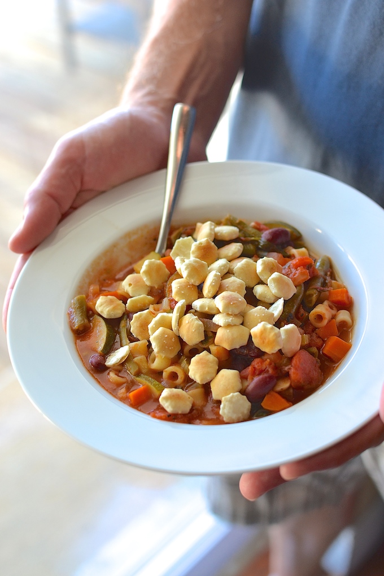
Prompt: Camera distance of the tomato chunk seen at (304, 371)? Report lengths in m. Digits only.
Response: 0.437

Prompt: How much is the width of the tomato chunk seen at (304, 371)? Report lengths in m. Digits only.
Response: 0.021

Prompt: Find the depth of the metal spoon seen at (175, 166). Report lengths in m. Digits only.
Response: 0.541

